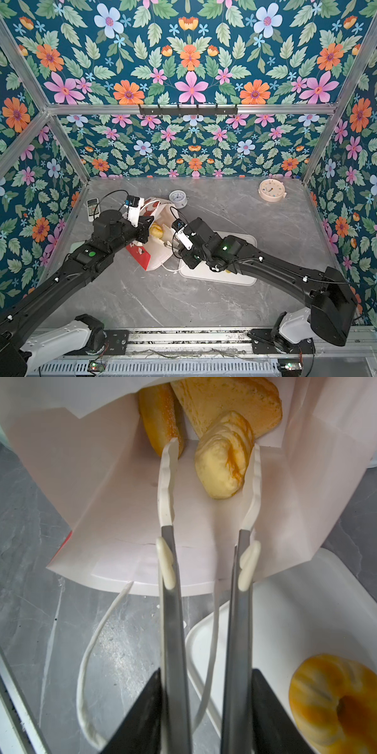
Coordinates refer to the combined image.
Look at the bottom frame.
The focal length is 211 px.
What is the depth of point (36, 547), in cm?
30.1
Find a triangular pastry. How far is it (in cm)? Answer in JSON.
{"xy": [229, 396], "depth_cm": 22.5}
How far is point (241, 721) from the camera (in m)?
0.07
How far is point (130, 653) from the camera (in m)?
0.26
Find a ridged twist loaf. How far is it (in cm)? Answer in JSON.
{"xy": [223, 455], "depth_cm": 20.0}
